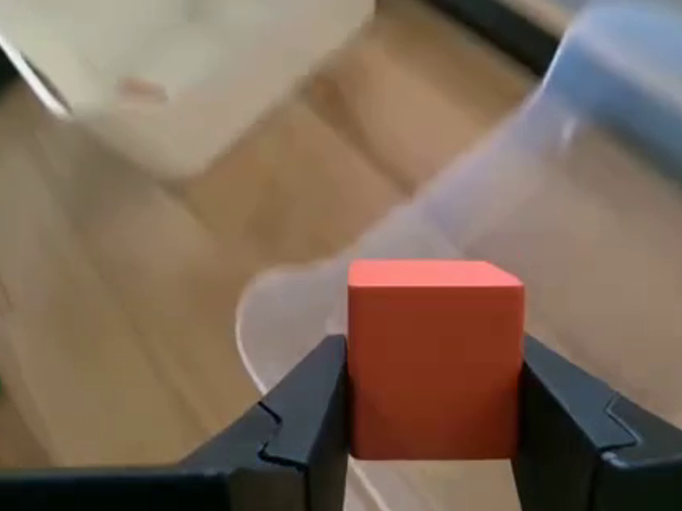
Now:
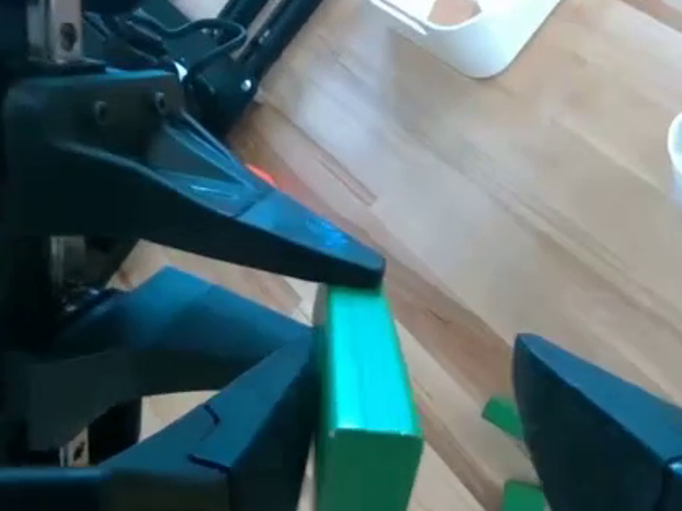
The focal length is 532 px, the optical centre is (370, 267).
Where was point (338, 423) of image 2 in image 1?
moved
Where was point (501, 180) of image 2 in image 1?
[154, 313]
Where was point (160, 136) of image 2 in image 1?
moved
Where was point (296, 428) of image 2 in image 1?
on the gripper
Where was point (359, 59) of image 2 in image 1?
[55, 135]
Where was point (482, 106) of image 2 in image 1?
[161, 218]
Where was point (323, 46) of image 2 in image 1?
[25, 113]
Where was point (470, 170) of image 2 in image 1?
[126, 294]
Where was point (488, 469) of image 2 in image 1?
out of view
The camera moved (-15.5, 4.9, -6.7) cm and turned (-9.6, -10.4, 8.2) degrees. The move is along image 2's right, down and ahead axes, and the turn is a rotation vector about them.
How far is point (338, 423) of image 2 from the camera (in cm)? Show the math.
In image 1: it moved, so can't triangulate
Estimated depth ≈ 7.9 cm
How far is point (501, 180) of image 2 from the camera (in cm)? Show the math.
In image 1: (154, 313)
Lens distortion: small
Without the rotation = (154, 313) rotated by (9.6, 10.4, -8.2) degrees = (262, 246)
Parallax in x = 262 - 501 = -239 px
Pixels from centre = 262 - 370 = -108 px
Depth = (focal length × move right - pixels from centre × move ahead) / parallax = (532 × (-15.5) - (-108) × (-6.7)) / (-239) = (-8246 - 723.6) / (-239) = -8969.6 / (-239) = 37.5 cm
